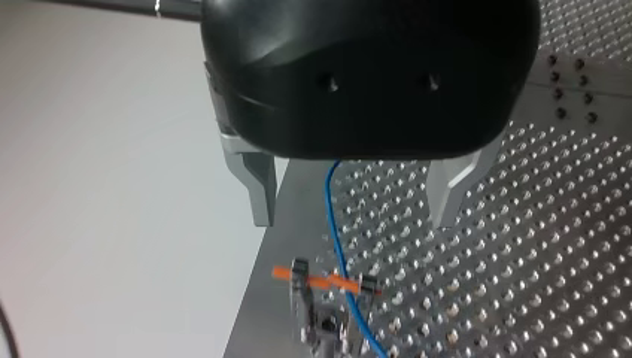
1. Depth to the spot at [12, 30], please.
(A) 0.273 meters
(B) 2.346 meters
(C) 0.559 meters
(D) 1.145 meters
C
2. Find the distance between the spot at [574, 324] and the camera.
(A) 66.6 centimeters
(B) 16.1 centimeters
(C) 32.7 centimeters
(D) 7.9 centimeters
C
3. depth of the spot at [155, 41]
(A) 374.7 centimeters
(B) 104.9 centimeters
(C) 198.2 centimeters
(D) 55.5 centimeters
D
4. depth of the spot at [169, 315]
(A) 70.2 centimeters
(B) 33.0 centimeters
B
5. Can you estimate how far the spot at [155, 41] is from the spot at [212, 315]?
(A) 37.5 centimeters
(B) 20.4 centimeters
A
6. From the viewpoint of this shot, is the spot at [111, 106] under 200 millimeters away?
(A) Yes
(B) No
B
